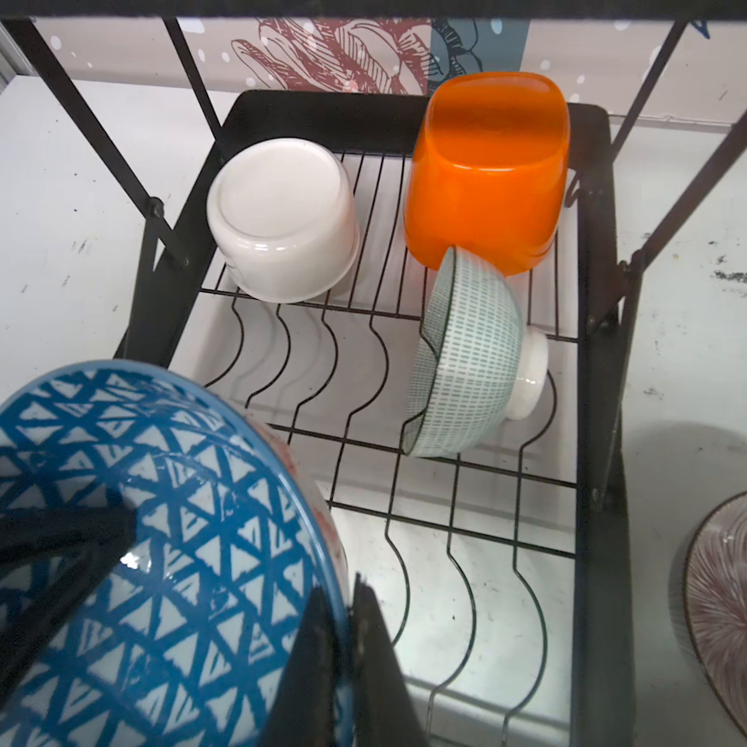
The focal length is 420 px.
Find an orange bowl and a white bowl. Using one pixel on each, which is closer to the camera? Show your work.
Orange bowl: pixel (491, 149), depth ≈ 24.5 cm
White bowl: pixel (279, 198), depth ≈ 28.5 cm
Depths: 24.5 < 28.5
Closer to the camera: orange bowl
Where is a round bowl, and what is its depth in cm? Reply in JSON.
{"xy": [164, 665], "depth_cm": 13.6}
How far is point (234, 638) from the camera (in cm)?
13.5
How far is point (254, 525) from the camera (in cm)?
13.6
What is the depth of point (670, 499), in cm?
25.4
